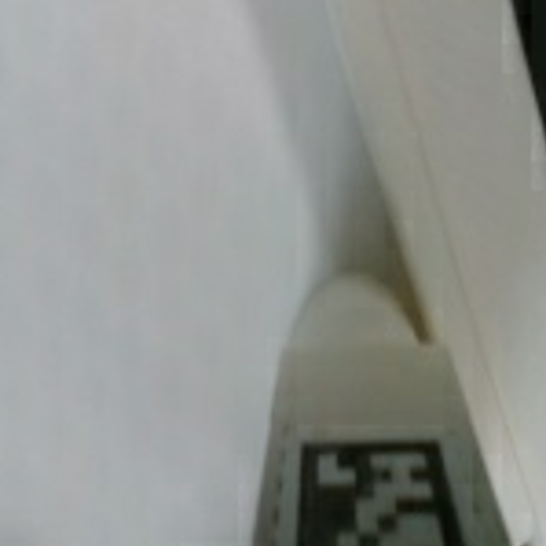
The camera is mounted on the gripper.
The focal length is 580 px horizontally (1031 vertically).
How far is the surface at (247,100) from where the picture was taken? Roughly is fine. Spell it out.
Thirteen centimetres.
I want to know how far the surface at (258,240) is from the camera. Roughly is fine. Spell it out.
Thirteen centimetres.
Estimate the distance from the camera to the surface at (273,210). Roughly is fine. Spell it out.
Thirteen centimetres.
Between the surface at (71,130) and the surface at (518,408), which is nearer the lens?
The surface at (518,408).
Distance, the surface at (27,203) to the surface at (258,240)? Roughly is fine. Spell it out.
Five centimetres.
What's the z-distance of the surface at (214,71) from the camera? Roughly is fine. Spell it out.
Thirteen centimetres.
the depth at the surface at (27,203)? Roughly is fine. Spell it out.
Thirteen centimetres.
